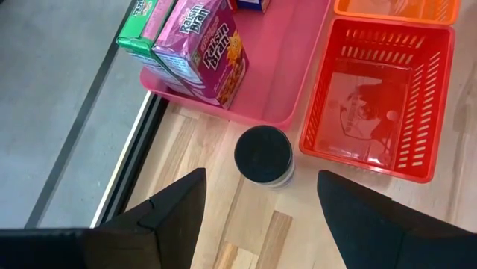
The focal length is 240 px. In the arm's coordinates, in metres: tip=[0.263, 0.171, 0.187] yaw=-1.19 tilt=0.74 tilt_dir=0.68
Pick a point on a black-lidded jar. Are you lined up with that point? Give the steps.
Black-lidded jar: at (262, 155)
Spot straight below the gripper: (291, 206)
Offset right in the picture ~ -0.012 m
Offset up in the picture ~ 0.030 m
Picture right, in the arm's axes = (cos(yaw), sin(yaw)) = (cos(-1.19), sin(-1.19)) = (0.372, -0.928)
Picture up, in the arm's axes = (-sin(yaw), cos(yaw)) = (0.928, 0.372)
Move = offset right * picture right + offset up * picture up = -0.012 * (0.372, -0.928) + 0.030 * (0.928, 0.372) = (0.023, 0.022) m
Goal = tip + move = (0.263, 0.171) + (0.023, 0.022) = (0.286, 0.193) m
Length of the move = sqrt(0.023**2 + 0.022**2) = 0.032 m
Lined up (within 0.02 m)? 0.032 >= 0.02, so no
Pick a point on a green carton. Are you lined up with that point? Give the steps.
Green carton: at (141, 33)
Spot straight below the gripper: (291, 206)
Offset right in the picture ~ -0.114 m
Offset up in the picture ~ 0.144 m
Picture right, in the arm's axes = (cos(yaw), sin(yaw)) = (cos(-1.19), sin(-1.19)) = (0.372, -0.928)
Picture up, in the arm's axes = (-sin(yaw), cos(yaw)) = (0.928, 0.372)
Move = offset right * picture right + offset up * picture up = -0.114 * (0.372, -0.928) + 0.144 * (0.928, 0.372) = (0.091, 0.159) m
Goal = tip + move = (0.263, 0.171) + (0.091, 0.159) = (0.354, 0.330) m
Length of the move = sqrt(0.091**2 + 0.159**2) = 0.183 m
Lined up (within 0.02 m)? 0.183 >= 0.02, so no
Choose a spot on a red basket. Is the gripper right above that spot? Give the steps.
Red basket: at (376, 112)
Spot straight below the gripper: (291, 206)
Offset right in the picture ~ 0.104 m
Offset up in the picture ~ 0.101 m
Picture right, in the arm's axes = (cos(yaw), sin(yaw)) = (cos(-1.19), sin(-1.19)) = (0.372, -0.928)
Picture up, in the arm's axes = (-sin(yaw), cos(yaw)) = (0.928, 0.372)
Move = offset right * picture right + offset up * picture up = 0.104 * (0.372, -0.928) + 0.101 * (0.928, 0.372) = (0.132, -0.059) m
Goal = tip + move = (0.263, 0.171) + (0.132, -0.059) = (0.395, 0.112) m
Length of the move = sqrt(0.132**2 + (-0.059)**2) = 0.145 m
Lined up (within 0.02 m)? 0.145 >= 0.02, so no
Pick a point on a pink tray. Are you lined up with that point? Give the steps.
Pink tray: at (276, 82)
Spot straight below the gripper: (291, 206)
Offset right in the picture ~ -0.008 m
Offset up in the picture ~ 0.154 m
Picture right, in the arm's axes = (cos(yaw), sin(yaw)) = (cos(-1.19), sin(-1.19)) = (0.372, -0.928)
Picture up, in the arm's axes = (-sin(yaw), cos(yaw)) = (0.928, 0.372)
Move = offset right * picture right + offset up * picture up = -0.008 * (0.372, -0.928) + 0.154 * (0.928, 0.372) = (0.140, 0.065) m
Goal = tip + move = (0.263, 0.171) + (0.140, 0.065) = (0.403, 0.236) m
Length of the move = sqrt(0.140**2 + 0.065**2) = 0.154 m
Lined up (within 0.02 m)? 0.154 >= 0.02, so no
